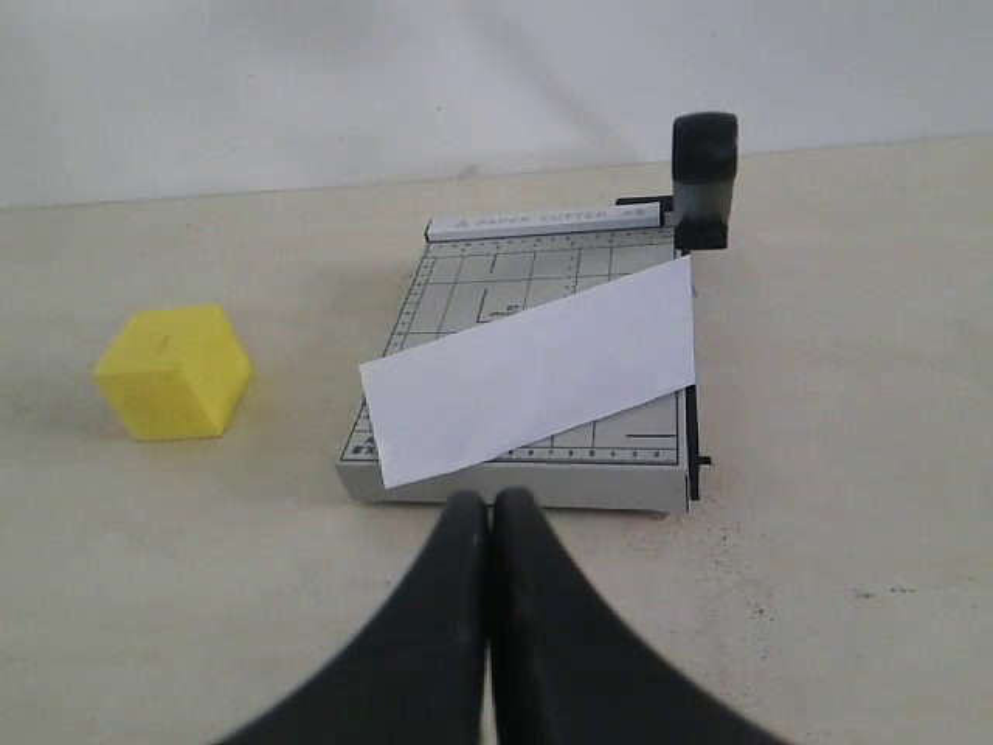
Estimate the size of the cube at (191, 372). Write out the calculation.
Physical size: about 9.4 cm
Edge pixels: (95, 380), (251, 368)
Apparent size = sqrt((251 - 95)^2 + (380 - 368)^2) = 156 px
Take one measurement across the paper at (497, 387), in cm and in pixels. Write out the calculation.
Physical size: about 18.2 cm
Edge pixels: (373, 429), (692, 323)
Apparent size = sqrt((692 - 373)^2 + (429 - 323)^2) = 336 px
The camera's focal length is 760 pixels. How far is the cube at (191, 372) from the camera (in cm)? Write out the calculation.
Distance = focal length * physical size / apparent size = 760 * 9.4 / 156 = 45.8 cm
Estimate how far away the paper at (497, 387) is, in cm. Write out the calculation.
Distance = focal length * physical size / apparent size = 760 * 18.2 / 336 = 41.2 cm
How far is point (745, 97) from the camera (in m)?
0.592
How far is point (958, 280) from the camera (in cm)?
46.2
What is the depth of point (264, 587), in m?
0.392
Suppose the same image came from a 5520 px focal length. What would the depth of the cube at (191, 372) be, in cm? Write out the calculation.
Distance = focal length * physical size / apparent size = 5520 * 9.4 / 156 = 332.6 cm
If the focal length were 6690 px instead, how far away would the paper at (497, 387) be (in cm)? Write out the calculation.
Distance = focal length * physical size / apparent size = 6690 * 18.2 / 336 = 362.4 cm
